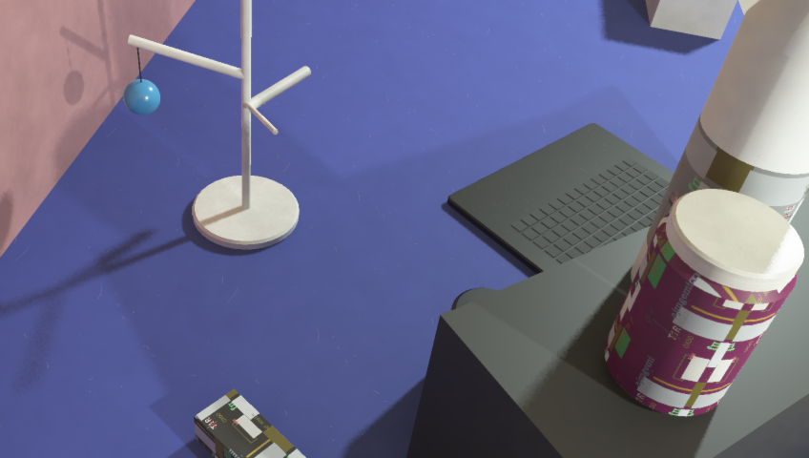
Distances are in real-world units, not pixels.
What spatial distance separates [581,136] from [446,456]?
677 mm

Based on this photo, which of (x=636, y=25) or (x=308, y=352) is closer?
(x=308, y=352)

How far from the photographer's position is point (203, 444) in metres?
0.763

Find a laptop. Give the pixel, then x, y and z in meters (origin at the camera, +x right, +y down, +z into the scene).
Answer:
[566, 197], at (0.219, -0.042, 1.102)

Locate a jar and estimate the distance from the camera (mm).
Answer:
[702,300], 494 mm

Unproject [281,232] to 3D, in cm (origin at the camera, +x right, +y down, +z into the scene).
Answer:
(-14.8, 0.4, 98.0)

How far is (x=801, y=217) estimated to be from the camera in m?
0.763

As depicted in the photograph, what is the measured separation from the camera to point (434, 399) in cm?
66.0

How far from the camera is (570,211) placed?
1.082m

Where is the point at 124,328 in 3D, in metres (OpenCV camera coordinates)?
(-0.296, 0.105, 0.859)

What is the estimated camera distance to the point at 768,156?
0.527 meters

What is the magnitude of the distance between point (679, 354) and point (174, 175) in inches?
28.58

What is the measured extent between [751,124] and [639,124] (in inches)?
30.97

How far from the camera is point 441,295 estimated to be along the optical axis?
0.955 meters

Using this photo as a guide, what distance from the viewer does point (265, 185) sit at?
3.409 feet

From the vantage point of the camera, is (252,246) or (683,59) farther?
(683,59)

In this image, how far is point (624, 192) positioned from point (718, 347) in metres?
0.639

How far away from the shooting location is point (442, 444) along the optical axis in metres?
0.673

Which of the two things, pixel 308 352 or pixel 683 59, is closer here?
pixel 308 352
